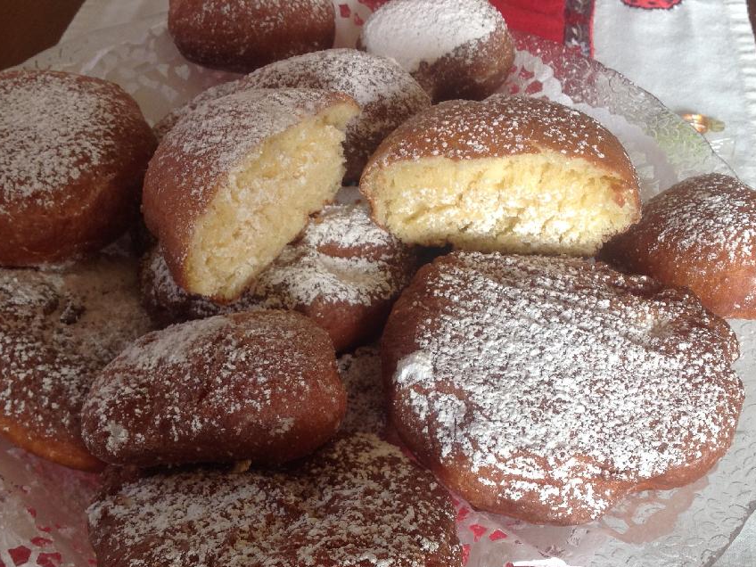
width across the doughnut seen at (x=555, y=383): 4 inches
the doughnut seen at (x=555, y=383) camera distance: 10 inches
